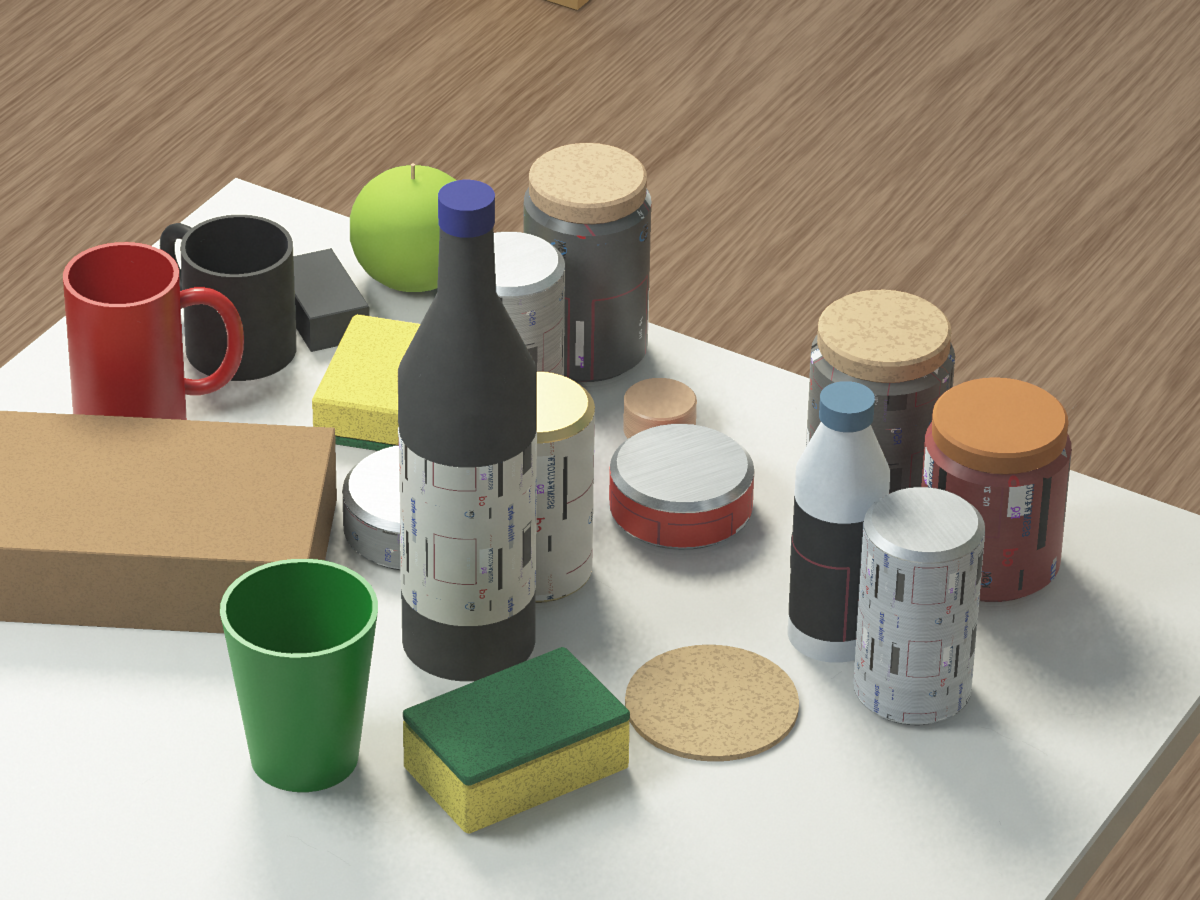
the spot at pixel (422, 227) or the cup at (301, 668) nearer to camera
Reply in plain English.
The cup at (301, 668).
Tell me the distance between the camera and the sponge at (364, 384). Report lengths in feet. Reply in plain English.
The depth is 8.5 feet.
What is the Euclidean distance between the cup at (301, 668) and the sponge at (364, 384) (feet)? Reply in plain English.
Roughly 1.2 feet in a straight line.
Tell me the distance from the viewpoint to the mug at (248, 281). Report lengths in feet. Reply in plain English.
Looks like 8.5 feet.
